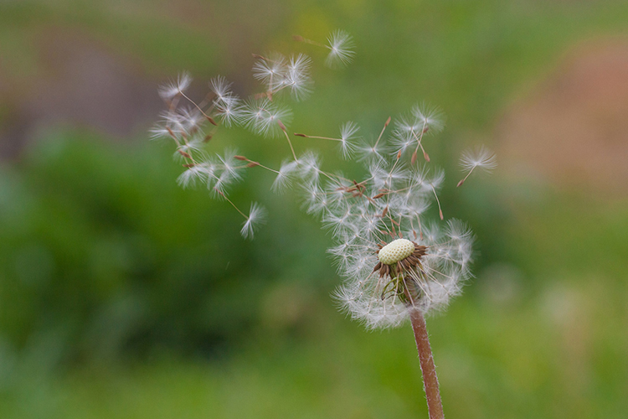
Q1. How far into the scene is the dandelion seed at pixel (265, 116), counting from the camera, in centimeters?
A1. Approx. 23.8 centimeters.

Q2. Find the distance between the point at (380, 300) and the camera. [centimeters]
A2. Approx. 22.3 centimeters.

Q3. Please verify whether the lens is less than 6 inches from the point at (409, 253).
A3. No.

